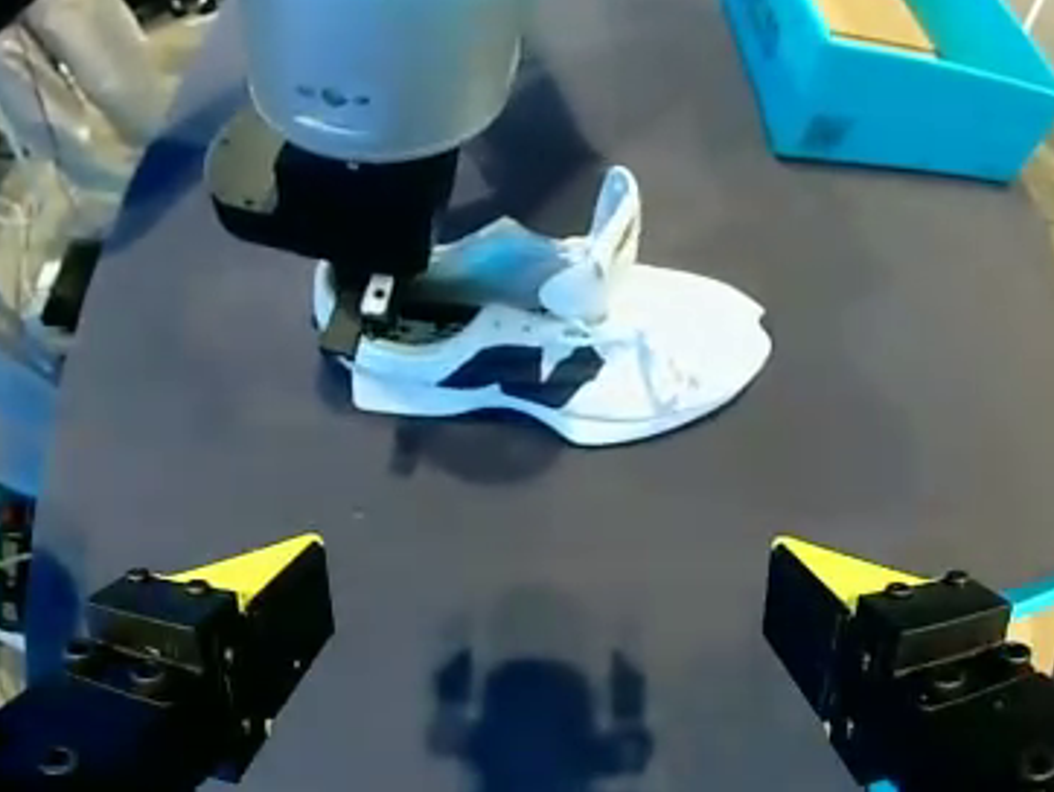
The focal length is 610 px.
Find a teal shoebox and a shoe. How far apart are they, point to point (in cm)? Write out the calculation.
Teal shoebox: at (965, 106), depth ≈ 44.1 cm
Shoe: at (656, 350), depth ≈ 35.9 cm
Offset in the image plane ≈ 38.2 cm
Depth offset = 44.1 - 35.9 = 8.2 cm
Straight-line distance = √(offset in the image plane² + depth offset²) = √(38.2² + 8.2²) = 39.1 cm
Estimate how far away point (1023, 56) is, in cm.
46.1
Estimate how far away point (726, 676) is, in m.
0.336
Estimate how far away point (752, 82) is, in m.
0.575
